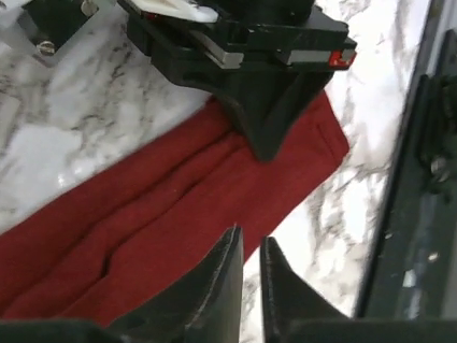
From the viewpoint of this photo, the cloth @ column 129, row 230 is 219 mm away.
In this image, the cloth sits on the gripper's left.
